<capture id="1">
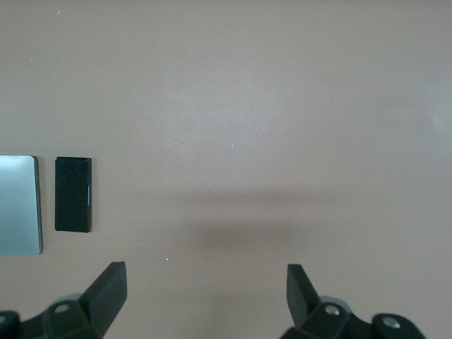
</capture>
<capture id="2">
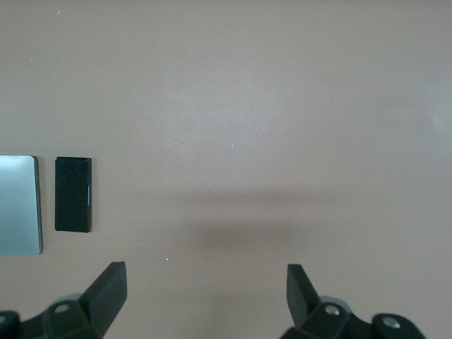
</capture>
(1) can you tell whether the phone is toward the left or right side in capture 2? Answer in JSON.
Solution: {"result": "left"}
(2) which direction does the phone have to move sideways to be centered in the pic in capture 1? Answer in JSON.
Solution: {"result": "right"}
